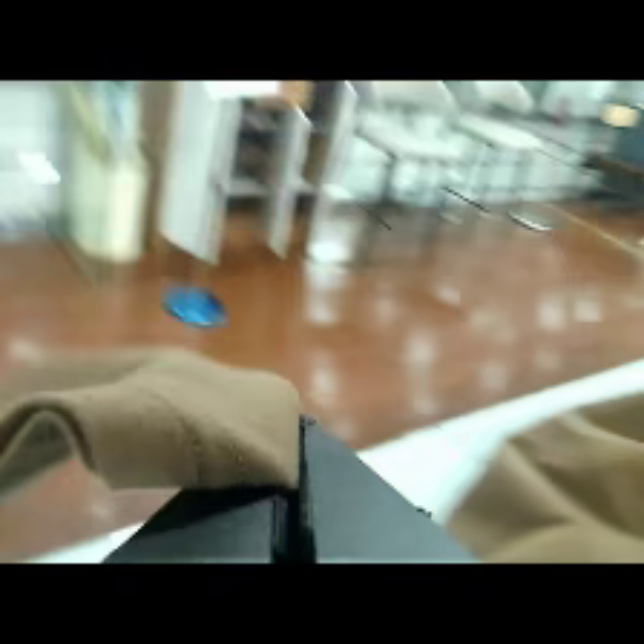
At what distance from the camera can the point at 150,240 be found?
2.745m
